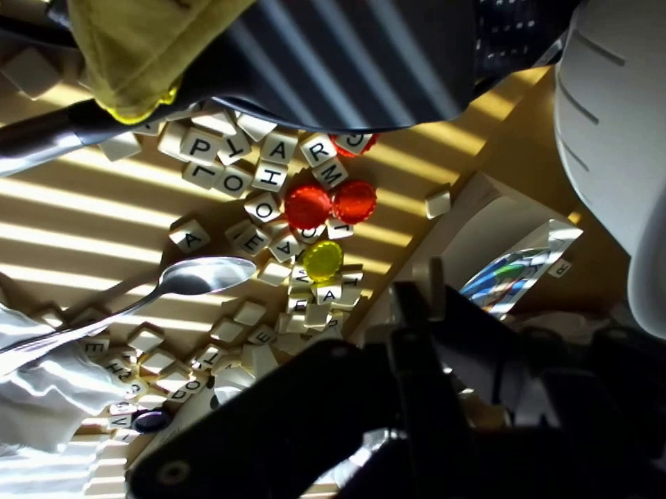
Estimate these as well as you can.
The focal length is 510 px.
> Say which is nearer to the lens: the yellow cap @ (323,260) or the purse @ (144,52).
purse
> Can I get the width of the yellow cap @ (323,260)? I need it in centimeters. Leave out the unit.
3.1
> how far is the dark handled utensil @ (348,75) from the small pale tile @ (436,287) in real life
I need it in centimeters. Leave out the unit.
13.4
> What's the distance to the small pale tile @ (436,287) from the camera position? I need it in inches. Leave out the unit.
6.1
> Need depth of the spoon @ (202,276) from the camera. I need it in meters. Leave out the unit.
0.336
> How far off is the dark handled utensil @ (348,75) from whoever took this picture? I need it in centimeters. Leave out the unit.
24.5
